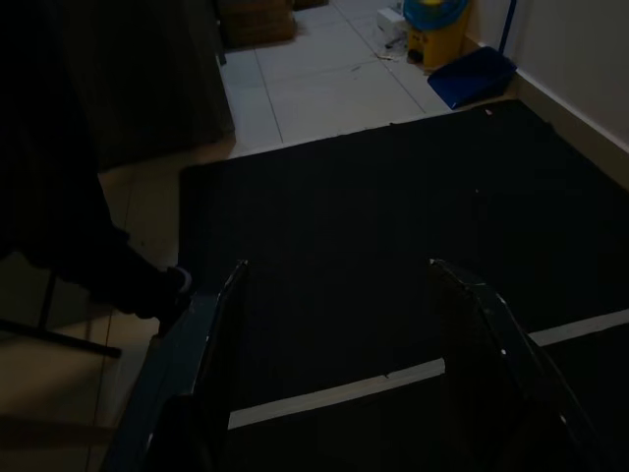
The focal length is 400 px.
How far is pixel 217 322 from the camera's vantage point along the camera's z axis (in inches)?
3.05

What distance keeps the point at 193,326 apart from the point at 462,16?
189.9 centimetres

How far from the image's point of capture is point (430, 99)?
1570 millimetres

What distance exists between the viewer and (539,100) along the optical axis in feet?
4.530

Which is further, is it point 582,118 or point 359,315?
point 582,118

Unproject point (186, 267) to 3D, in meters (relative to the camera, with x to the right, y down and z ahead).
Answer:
(-0.353, 0.088, 1.083)

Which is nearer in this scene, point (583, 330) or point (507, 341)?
point (507, 341)

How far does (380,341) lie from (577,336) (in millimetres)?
426

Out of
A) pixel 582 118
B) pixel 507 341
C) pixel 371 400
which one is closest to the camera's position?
pixel 507 341

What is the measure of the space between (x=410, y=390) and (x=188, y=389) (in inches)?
33.18

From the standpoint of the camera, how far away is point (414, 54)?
1.798 metres

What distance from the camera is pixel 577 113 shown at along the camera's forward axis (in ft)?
4.075

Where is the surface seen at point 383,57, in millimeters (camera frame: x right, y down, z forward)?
(313, -828, 1861)

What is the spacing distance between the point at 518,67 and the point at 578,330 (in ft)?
3.357

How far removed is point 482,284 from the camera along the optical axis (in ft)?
0.284

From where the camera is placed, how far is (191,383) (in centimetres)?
6.5

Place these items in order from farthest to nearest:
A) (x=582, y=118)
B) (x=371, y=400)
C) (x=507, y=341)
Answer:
(x=582, y=118)
(x=371, y=400)
(x=507, y=341)

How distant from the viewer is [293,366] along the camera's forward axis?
2.907 ft

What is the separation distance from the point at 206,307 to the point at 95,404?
983mm

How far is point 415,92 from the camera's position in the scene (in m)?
1.618

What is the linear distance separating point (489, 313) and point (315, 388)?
83.3cm

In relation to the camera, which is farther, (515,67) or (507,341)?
(515,67)

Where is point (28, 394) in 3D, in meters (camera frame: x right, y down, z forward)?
(-0.650, 0.360, 0.901)
